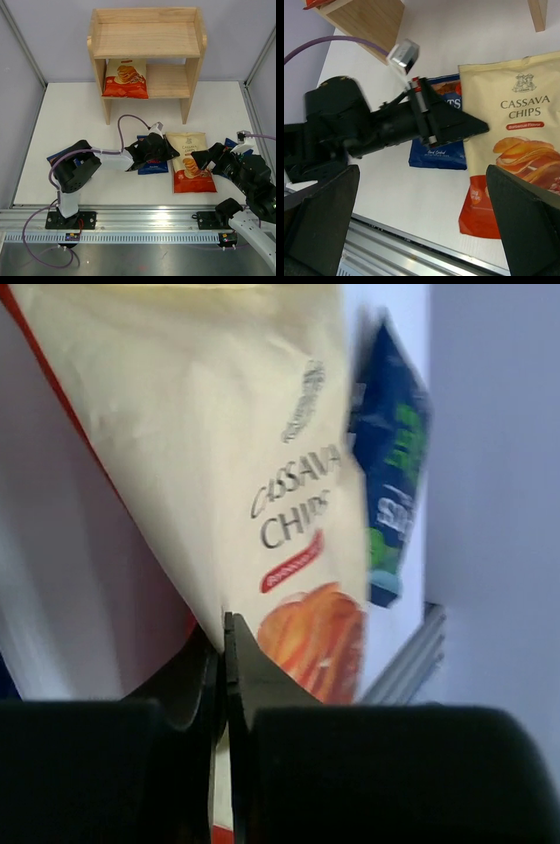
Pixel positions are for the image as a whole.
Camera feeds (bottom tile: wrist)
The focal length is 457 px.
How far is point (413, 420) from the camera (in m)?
0.35
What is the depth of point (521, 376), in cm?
44.7
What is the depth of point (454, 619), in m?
0.58
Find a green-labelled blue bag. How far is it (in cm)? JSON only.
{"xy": [393, 459], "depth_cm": 32.9}
